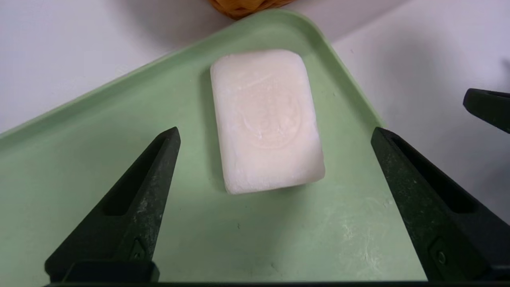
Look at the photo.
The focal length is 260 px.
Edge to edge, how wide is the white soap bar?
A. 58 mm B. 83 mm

A

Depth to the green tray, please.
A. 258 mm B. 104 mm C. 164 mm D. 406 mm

C

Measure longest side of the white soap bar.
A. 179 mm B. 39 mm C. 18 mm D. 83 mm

D

